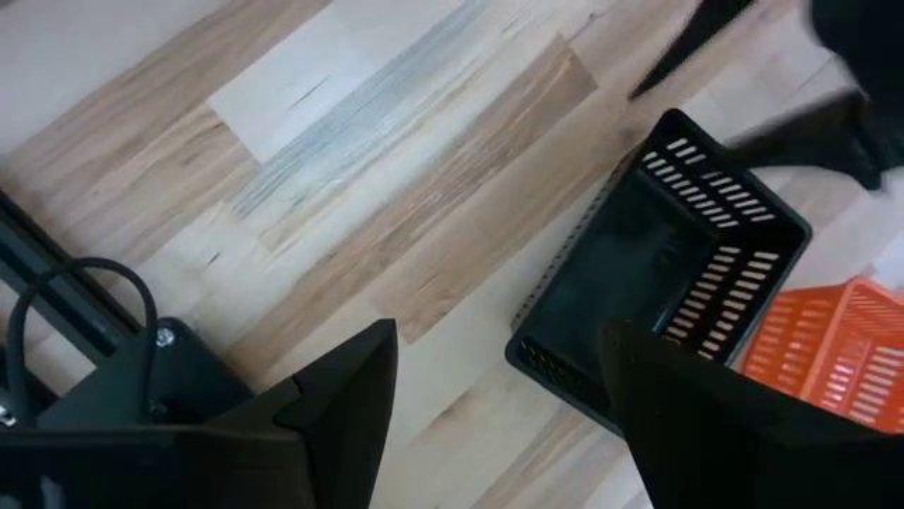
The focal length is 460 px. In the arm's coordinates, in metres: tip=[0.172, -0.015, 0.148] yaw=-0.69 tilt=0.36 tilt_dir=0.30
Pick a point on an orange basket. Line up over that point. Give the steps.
Orange basket: pixel (834, 376)
Spot straight below the gripper: (419, 277)
Offset right in the picture ~ 0.300 m
Offset up in the picture ~ -0.078 m
Picture right, in the arm's axes = (cos(yaw), sin(yaw)) = (cos(-0.69), sin(-0.69)) = (0.771, -0.637)
Picture up, in the arm's axes = (-sin(yaw), cos(yaw)) = (0.637, 0.771)
Move = offset right * picture right + offset up * picture up = 0.300 * (0.771, -0.637) + (-0.078) * (0.637, 0.771) = (0.182, -0.251) m
Target = tip + move = (0.172, -0.015) + (0.182, -0.251) = (0.354, -0.266) m
Distance to move = sqrt(0.182**2 + (-0.251)**2) = 0.310 m
Lined up before moving (within 0.02 m)? 0.310 >= 0.02, so no
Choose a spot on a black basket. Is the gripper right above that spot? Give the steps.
Black basket: pixel (675, 259)
Spot straight below the gripper: (419, 277)
Offset right in the picture ~ 0.168 m
Offset up in the picture ~ 0.009 m
Picture right, in the arm's axes = (cos(yaw), sin(yaw)) = (cos(-0.69), sin(-0.69)) = (0.771, -0.637)
Picture up, in the arm's axes = (-sin(yaw), cos(yaw)) = (0.637, 0.771)
Move = offset right * picture right + offset up * picture up = 0.168 * (0.771, -0.637) + 0.009 * (0.637, 0.771) = (0.135, -0.100) m
Target = tip + move = (0.172, -0.015) + (0.135, -0.100) = (0.307, -0.115) m
Distance to move = sqrt(0.135**2 + (-0.100)**2) = 0.168 m
Lined up (within 0.02 m)? 0.168 >= 0.02, so no
